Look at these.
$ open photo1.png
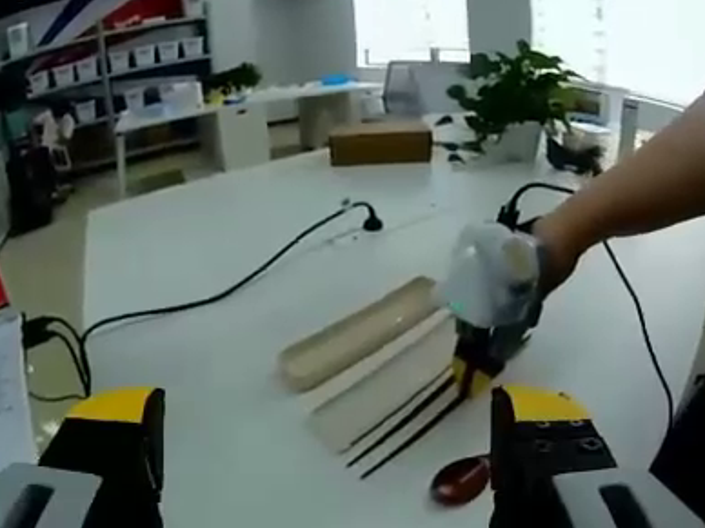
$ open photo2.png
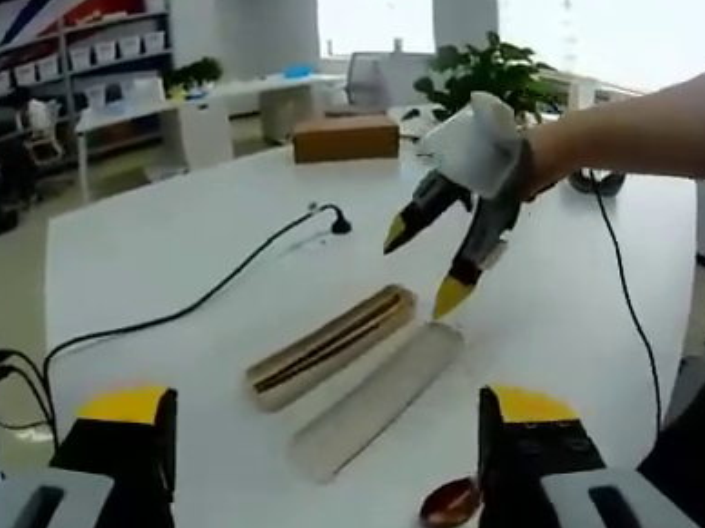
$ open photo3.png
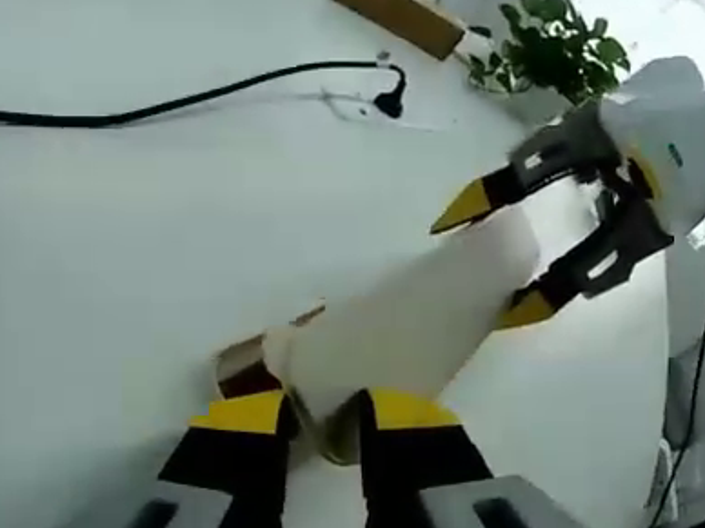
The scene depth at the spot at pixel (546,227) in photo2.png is 2.2 ft.
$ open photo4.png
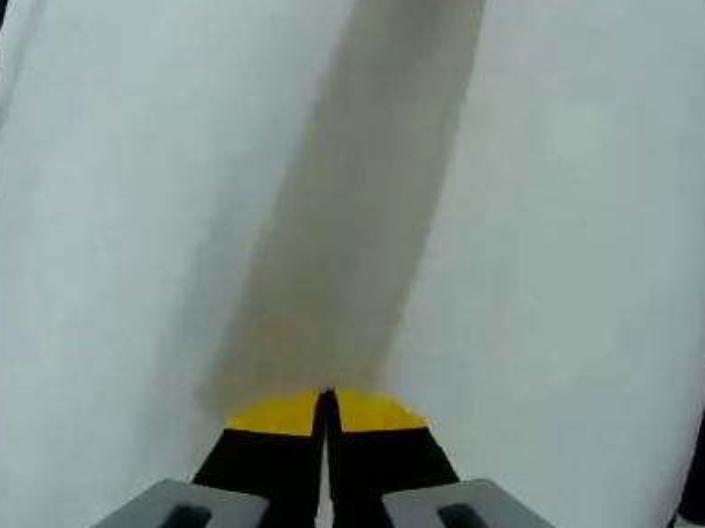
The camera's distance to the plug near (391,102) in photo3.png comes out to 1.4 ft.
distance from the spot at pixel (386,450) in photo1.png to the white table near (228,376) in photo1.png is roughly 0.7 ft
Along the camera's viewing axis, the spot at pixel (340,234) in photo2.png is 2.3 ft out.
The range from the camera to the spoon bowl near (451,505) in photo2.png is 0.9 ft.
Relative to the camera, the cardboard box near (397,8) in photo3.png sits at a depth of 2.2 ft.
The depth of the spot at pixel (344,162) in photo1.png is 3.5 ft.
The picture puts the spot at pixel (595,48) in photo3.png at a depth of 2.3 ft.
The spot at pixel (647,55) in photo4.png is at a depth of 0.6 ft.
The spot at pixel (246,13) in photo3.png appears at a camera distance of 1.3 ft.
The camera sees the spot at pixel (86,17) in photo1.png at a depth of 11.9 ft.
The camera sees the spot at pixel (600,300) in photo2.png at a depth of 1.6 ft.
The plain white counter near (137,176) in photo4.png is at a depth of 0.5 ft.
